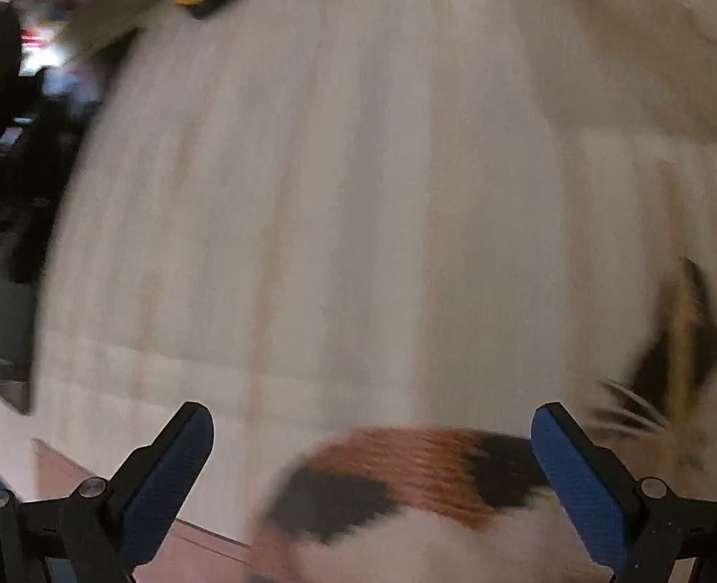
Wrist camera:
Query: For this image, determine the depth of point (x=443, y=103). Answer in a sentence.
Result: Point (x=443, y=103) sits about 7 inches away.
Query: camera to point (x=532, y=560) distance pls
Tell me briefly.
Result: Maybe 5 inches.
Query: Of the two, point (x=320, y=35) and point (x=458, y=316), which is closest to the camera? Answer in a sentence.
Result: Point (x=458, y=316) is nearer.
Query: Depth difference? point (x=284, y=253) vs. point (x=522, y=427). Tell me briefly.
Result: Roughly 2 inches farther from the camera.
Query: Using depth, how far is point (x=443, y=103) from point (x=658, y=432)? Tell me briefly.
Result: Close to 7 inches.
